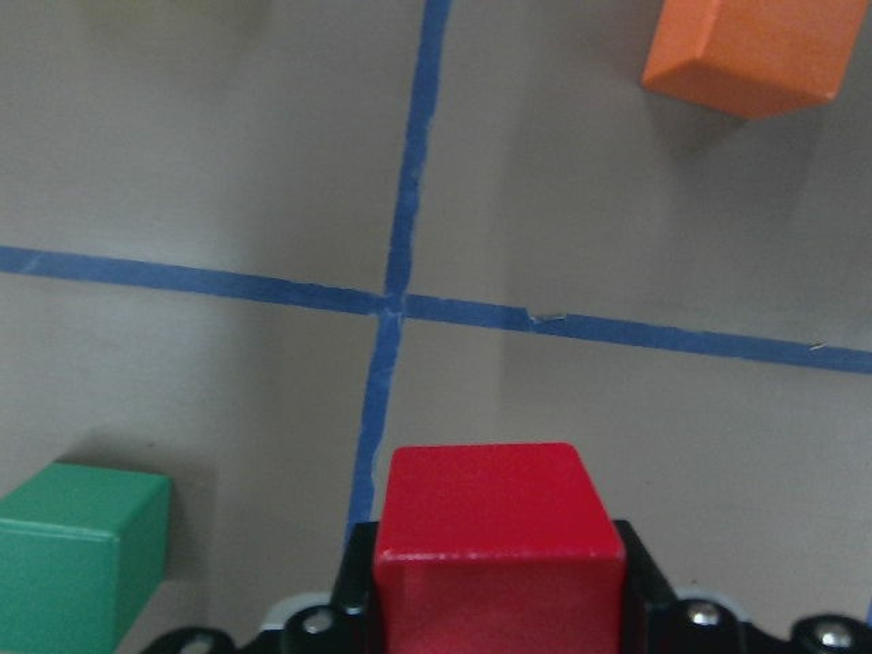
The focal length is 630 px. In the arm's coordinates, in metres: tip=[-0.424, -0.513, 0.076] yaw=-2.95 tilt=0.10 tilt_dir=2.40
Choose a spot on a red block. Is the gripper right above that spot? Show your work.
Red block: pixel (500, 548)
Going straight down, the gripper lands at: (460, 444)
Gap right in the image ≈ -0.002 m
Gap up in the image ≈ 0.022 m, after correcting for the viewing angle (in raw pixels, the point is below the landing spot)
Image right, in the arm's axes = (cos(yaw), sin(yaw)) = (cos(-2.95), sin(-2.95)) = (-0.982, -0.190)
Image up, in the arm's axes = (-sin(yaw), cos(yaw)) = (0.190, -0.982)
Move = gap right · image right + gap up · image up = -0.002 · (-0.982, -0.190) + 0.022 · (0.190, -0.982) = (0.006, -0.021) m
Target = tip + move = (-0.424, -0.513) + (0.006, -0.021) = (-0.418, -0.534) m
Distance to move = √(0.006² + (-0.021)²) = 0.022 m
Lined up (within 0.02 m)? 0.022 ≥ 0.02, so no
